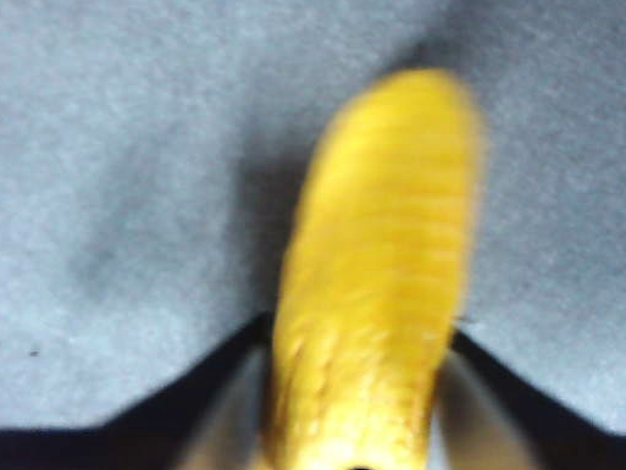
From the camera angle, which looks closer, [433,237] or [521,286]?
[433,237]

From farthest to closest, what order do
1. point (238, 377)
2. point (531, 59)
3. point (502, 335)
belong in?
point (502, 335), point (531, 59), point (238, 377)

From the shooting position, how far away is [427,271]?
10.3cm

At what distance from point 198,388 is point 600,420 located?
122 mm

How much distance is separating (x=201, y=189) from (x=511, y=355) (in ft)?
0.303

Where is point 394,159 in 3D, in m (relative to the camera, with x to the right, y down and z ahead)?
(0.016, -0.015, 0.106)

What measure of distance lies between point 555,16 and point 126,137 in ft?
0.326

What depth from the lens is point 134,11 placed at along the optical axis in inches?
4.53

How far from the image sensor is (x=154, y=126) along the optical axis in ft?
0.403

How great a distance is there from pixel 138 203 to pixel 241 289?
1.23 inches

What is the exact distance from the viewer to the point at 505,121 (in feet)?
0.416

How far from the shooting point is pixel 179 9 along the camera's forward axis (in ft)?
0.379

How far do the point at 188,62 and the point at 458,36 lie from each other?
5.9 cm

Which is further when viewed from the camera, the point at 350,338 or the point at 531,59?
the point at 531,59

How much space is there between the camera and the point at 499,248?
0.449 ft

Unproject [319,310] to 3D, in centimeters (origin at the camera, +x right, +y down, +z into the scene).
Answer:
(0.1, 1.4, 10.4)

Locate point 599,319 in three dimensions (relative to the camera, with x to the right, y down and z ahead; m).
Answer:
(0.078, 0.023, 0.145)

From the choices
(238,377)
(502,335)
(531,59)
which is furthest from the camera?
(502,335)

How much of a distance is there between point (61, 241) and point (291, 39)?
69mm

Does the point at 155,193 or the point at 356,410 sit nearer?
the point at 356,410

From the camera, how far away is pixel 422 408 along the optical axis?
10.2 centimetres

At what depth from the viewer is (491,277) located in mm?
139

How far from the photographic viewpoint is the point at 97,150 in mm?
124
